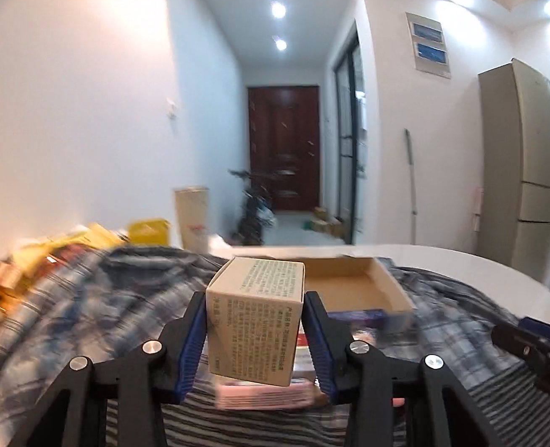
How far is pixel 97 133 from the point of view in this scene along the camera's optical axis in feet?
2.35

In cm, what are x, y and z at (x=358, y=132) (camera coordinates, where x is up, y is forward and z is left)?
(94.6, 247.2, -87.4)

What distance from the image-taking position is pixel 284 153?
4.21m

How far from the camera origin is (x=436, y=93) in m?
1.40

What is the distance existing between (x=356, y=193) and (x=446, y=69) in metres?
1.61

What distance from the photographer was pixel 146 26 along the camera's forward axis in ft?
2.87

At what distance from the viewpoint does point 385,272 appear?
0.41m

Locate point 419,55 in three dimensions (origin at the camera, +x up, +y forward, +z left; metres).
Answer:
(1.197, 1.337, -1.052)

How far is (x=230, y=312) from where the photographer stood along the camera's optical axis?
0.10 metres

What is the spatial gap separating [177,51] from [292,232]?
2.58 meters

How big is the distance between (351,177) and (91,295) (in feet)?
8.74

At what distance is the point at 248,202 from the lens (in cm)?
270.4

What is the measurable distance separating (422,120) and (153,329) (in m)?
1.86

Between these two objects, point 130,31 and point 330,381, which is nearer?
point 330,381

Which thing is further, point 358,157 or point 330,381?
point 358,157

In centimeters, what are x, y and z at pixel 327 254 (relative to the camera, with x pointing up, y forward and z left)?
(-7.6, 62.6, -13.0)

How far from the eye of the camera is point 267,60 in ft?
10.98

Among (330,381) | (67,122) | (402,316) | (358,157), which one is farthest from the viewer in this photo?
(358,157)

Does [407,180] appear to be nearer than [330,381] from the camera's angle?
No

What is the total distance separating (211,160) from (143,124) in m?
1.14

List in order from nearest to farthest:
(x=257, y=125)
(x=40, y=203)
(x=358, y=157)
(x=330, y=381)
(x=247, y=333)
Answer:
1. (x=330, y=381)
2. (x=247, y=333)
3. (x=40, y=203)
4. (x=358, y=157)
5. (x=257, y=125)

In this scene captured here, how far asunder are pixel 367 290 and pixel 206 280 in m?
0.30

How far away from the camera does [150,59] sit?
0.99 meters
